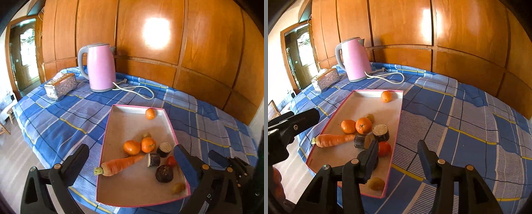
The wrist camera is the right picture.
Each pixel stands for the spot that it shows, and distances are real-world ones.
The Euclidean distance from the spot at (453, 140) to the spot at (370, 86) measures 378 millimeters.
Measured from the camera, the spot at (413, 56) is 467 millimeters away.
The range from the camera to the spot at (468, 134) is 218 millimeters.
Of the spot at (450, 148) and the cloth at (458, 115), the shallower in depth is the spot at (450, 148).
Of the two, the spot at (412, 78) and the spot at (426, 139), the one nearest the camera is the spot at (426, 139).
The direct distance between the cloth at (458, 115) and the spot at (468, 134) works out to 74 millimeters.
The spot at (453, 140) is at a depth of 212 millimeters.
